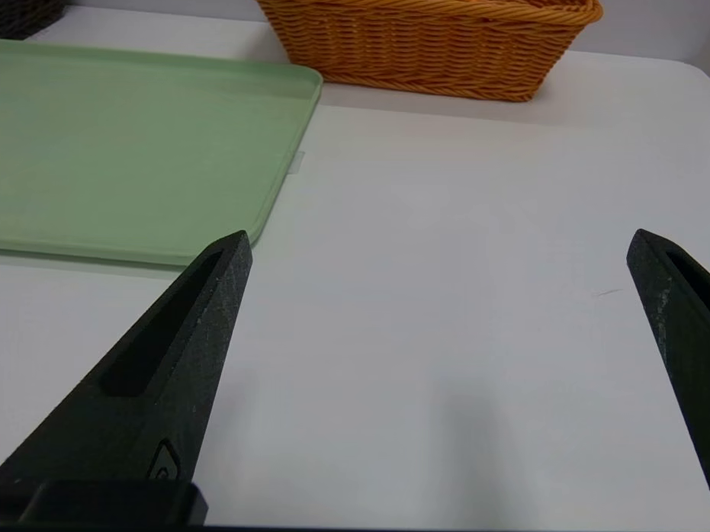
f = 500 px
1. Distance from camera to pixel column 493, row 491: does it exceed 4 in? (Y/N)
Y
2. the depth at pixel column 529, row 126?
409 mm
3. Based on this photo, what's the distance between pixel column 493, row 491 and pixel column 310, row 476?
70 mm
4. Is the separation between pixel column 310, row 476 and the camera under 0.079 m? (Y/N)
N
